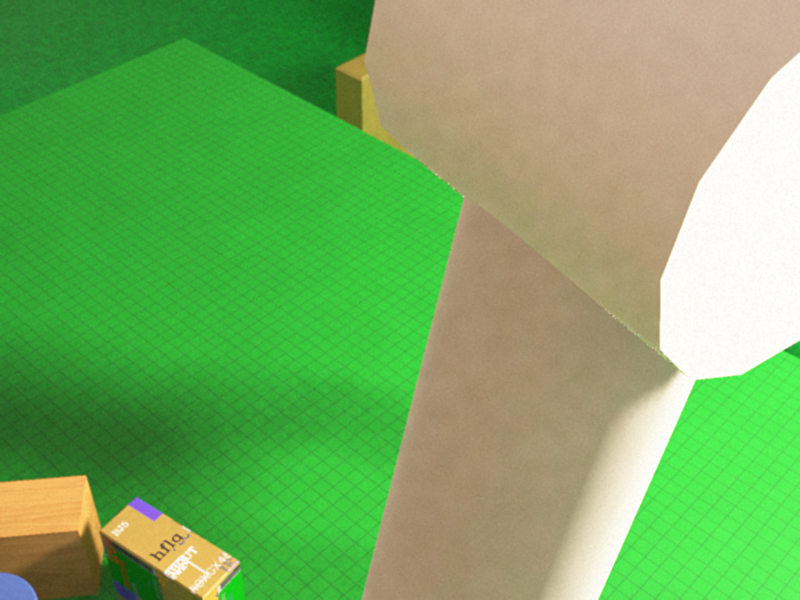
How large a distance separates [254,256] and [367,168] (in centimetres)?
16.3

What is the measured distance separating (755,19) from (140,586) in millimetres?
508

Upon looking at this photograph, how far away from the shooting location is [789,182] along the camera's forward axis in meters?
0.212

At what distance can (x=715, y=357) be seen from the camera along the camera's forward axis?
23.8 cm

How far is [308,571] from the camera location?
0.651 meters

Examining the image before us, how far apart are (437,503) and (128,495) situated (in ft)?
1.455

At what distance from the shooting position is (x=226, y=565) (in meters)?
0.573

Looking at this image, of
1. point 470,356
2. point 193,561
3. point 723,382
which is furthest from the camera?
point 723,382

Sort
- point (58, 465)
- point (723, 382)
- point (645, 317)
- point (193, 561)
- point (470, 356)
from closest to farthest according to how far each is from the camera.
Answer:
point (645, 317) → point (470, 356) → point (193, 561) → point (58, 465) → point (723, 382)

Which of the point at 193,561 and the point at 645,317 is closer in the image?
the point at 645,317

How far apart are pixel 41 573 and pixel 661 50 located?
53.4 centimetres

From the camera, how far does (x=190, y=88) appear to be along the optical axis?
1.097m

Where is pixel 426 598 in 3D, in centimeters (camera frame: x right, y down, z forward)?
(0.8, 9.1, 31.8)

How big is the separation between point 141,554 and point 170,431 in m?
0.168

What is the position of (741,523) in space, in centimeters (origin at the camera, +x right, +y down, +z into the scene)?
(22.3, 14.6, 68.3)

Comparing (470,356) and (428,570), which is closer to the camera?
(470,356)

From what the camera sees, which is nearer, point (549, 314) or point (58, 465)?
point (549, 314)

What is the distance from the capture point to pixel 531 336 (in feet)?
0.850

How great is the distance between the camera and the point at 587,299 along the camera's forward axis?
0.248 meters

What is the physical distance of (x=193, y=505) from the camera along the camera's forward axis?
68.9cm

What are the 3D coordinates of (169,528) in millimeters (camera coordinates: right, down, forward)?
(-130, 129, 591)

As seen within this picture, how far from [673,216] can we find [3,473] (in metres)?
0.616

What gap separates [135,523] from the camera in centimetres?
59.3
